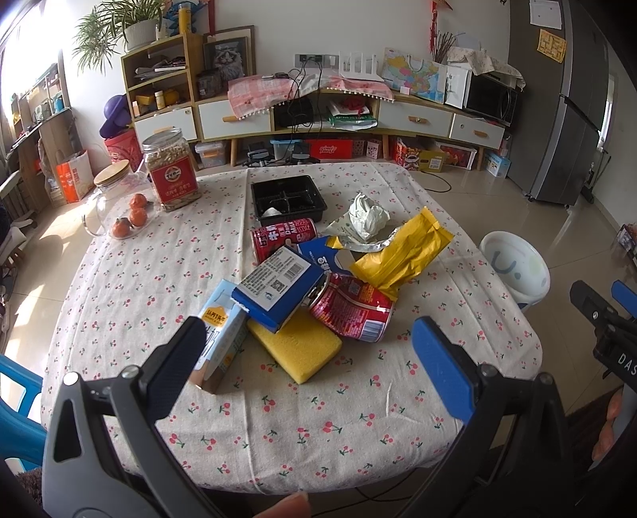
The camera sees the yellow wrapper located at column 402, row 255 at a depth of 282 mm.
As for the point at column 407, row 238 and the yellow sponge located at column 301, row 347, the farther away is the point at column 407, row 238.
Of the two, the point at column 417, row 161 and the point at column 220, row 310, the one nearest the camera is the point at column 220, row 310.
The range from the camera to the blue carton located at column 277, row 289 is 239 mm.
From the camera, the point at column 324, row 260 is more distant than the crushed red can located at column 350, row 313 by 59 mm.
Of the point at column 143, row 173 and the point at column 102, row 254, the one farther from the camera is the point at column 143, row 173.
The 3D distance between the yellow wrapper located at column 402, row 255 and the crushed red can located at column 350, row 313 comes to 98 mm.
